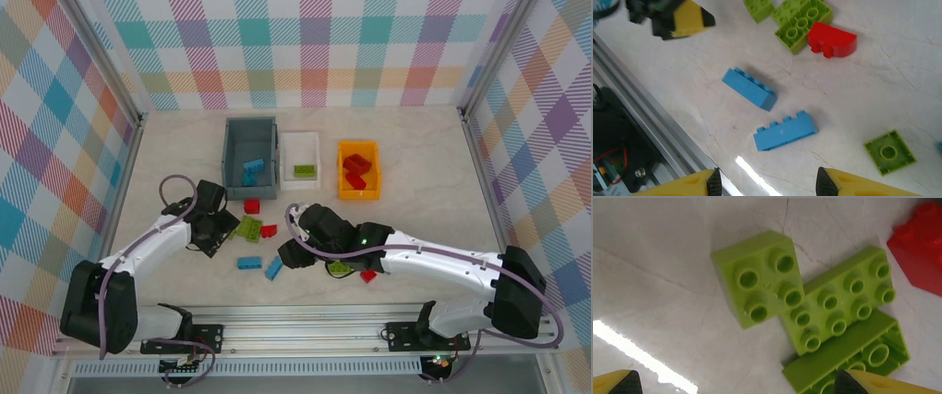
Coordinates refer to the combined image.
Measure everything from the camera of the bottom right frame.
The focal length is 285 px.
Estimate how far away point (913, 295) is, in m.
0.173
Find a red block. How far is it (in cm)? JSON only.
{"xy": [935, 248], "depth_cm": 13.1}
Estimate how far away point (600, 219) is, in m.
0.109
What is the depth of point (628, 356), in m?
0.130
